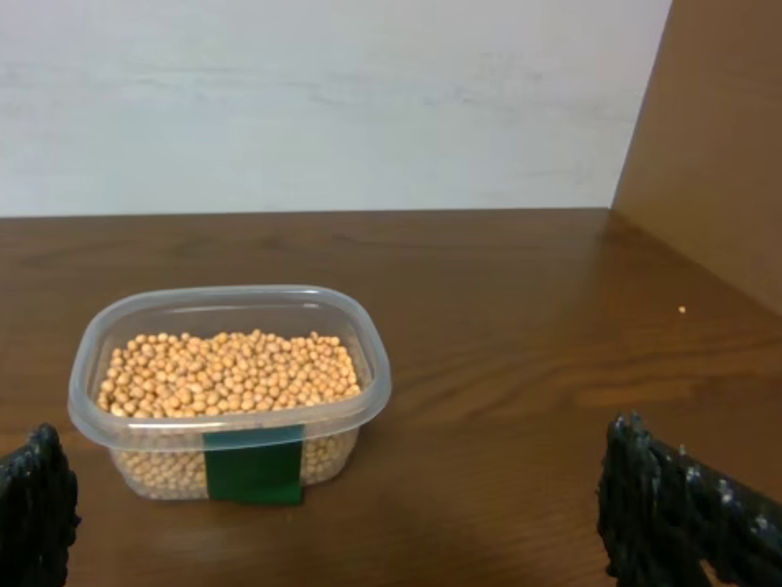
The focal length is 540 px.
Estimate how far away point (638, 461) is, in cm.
8.7
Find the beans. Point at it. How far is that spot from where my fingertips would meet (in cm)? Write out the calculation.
Where the fingertips would meet: pixel (325, 489), depth ≈ 9.5 cm
Beans: pixel (224, 377), depth ≈ 27.4 cm
Forward = object depth − fingertip depth = 27.4 − 9.5 = 17.9 cm
Right of the fingertips ≈ -5.3 cm
Down from the fingertips ≈ 0.8 cm
Total distance = √(forward² + right² + down²) = √(17.9² + (-5.3)² + 0.8²) = 18.7 cm
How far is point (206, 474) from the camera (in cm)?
25.9
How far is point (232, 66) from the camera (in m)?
0.529
